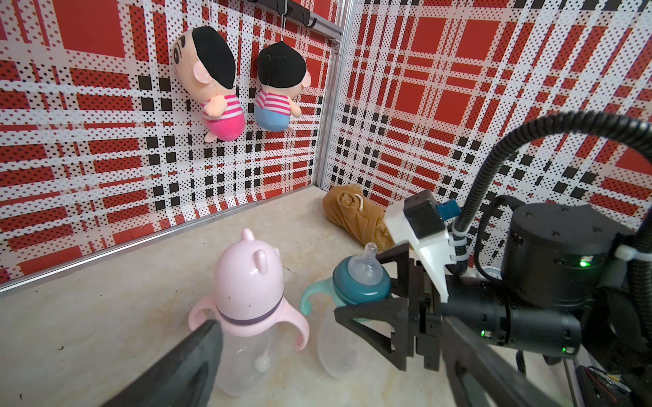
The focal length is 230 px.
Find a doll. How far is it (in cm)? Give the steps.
Position in the image: (202, 58)
Edges: (189, 94), (235, 75)
Apparent size = √((235 − 189)² + (94 − 75)²) = 50 px
Real size ≈ 8.3 cm
Depth = focal length × real size ÷ apparent size = 230 × 8.3 ÷ 50 = 38.2 cm
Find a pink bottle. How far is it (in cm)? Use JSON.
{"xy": [248, 303], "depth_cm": 20.6}
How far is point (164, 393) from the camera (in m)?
0.066
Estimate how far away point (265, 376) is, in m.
0.293
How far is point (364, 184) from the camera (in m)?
0.805
